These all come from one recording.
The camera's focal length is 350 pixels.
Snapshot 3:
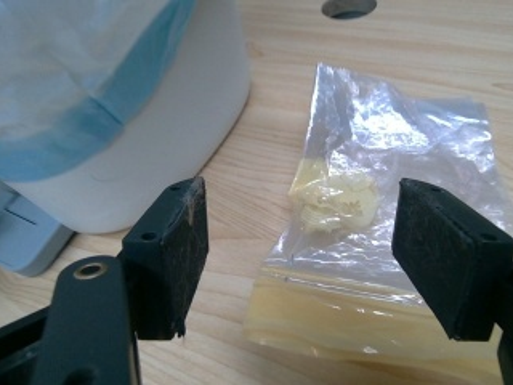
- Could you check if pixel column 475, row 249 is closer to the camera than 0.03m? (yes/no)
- no
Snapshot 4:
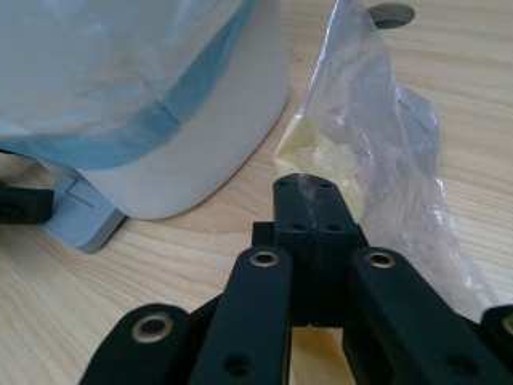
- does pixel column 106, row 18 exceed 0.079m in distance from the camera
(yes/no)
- yes
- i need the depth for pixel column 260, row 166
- approximately 0.239m
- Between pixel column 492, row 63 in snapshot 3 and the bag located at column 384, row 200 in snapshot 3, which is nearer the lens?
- the bag located at column 384, row 200 in snapshot 3
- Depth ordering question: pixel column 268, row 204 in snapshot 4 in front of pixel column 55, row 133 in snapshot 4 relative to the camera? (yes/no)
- no
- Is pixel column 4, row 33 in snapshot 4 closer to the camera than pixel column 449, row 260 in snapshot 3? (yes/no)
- no
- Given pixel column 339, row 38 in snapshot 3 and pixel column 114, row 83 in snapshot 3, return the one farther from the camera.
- pixel column 339, row 38 in snapshot 3
